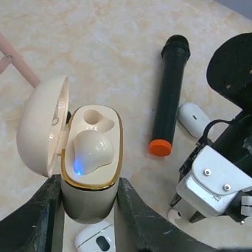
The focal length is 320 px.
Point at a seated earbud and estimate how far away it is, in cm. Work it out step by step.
Location: (91, 150)
Endpoints: (92, 129), (94, 170)
Size in the image = sqrt((94 - 92)^2 + (170 - 129)^2) = 41 px
Real size ≈ 1.5 cm
Distance = focal length * real size / size in the image = 320 * 1.5 / 41 = 11.7 cm
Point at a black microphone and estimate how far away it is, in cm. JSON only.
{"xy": [168, 93], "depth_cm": 50.6}
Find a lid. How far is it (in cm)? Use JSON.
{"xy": [39, 133], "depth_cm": 11.0}
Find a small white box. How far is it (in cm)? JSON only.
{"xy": [94, 242], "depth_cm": 37.6}
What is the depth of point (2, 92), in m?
0.511
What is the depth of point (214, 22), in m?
0.678
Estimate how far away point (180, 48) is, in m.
0.554
